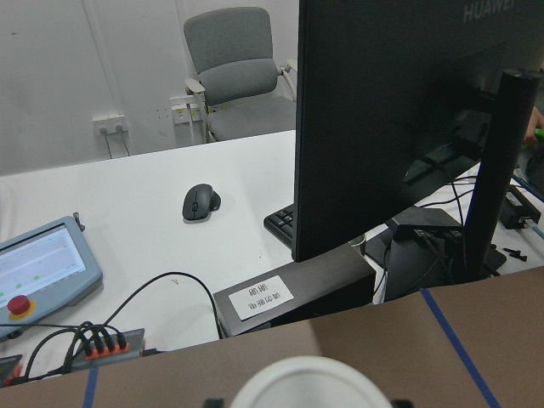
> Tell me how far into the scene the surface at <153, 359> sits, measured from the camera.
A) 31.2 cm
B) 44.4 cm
B
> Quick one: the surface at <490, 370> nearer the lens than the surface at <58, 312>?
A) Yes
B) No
A
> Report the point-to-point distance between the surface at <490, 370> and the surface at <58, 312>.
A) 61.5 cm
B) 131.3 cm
A
